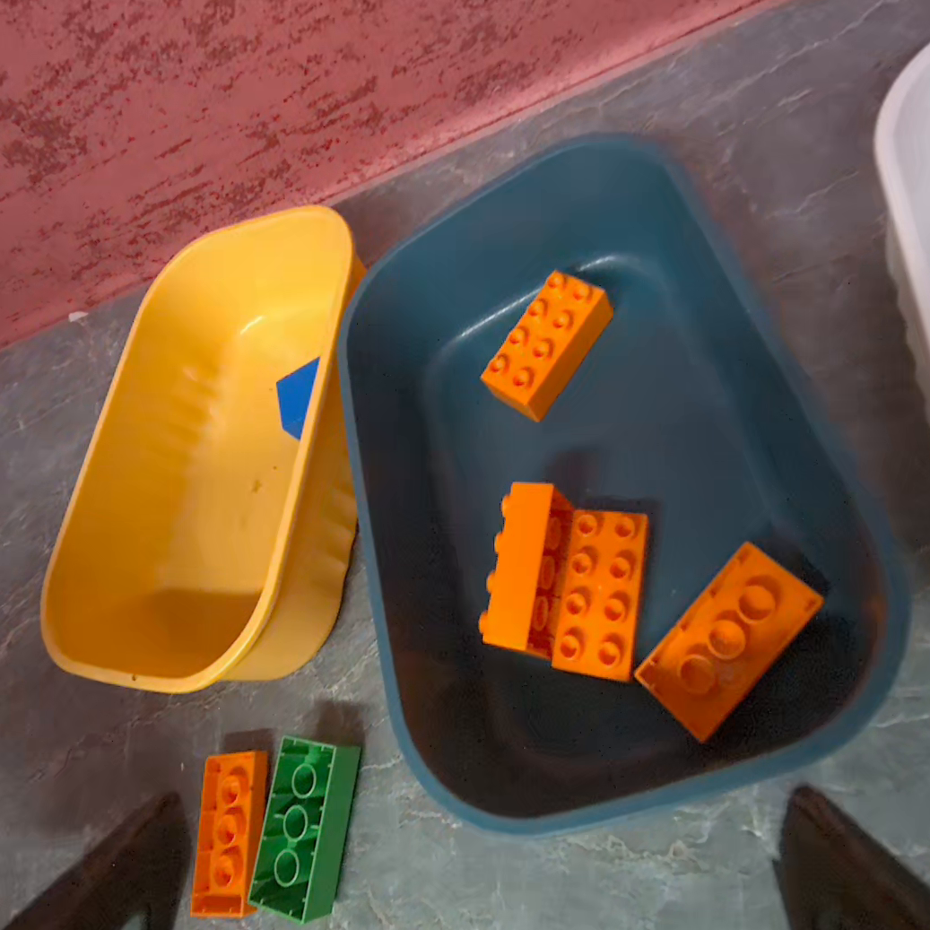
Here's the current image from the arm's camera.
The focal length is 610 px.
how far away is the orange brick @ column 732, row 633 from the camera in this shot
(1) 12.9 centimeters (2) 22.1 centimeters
(2)
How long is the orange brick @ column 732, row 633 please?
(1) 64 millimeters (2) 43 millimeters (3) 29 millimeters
(1)
